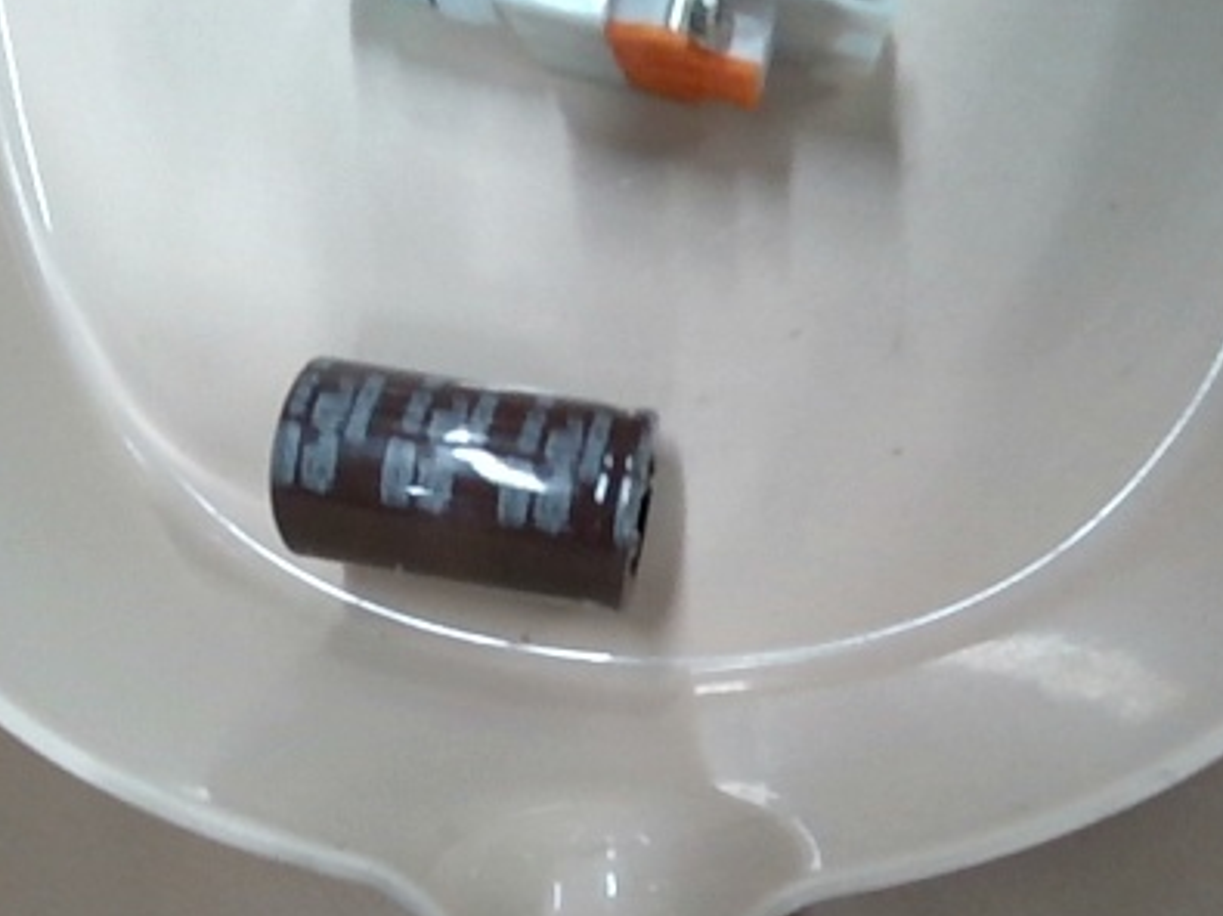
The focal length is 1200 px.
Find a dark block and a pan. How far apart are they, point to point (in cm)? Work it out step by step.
Dark block: pixel (472, 478), depth ≈ 18.5 cm
Pan: pixel (976, 372), depth ≈ 19.7 cm
Gap in the image plane ≈ 8.3 cm
Depth gap = 19.7 - 18.5 = 1.2 cm
Total distance = √(gap in the image plane² + depth gap²) = √(8.3² + 1.2²) = 8.4 cm
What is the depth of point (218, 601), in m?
0.191
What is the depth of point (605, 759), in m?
0.178
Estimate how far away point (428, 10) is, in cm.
19.5
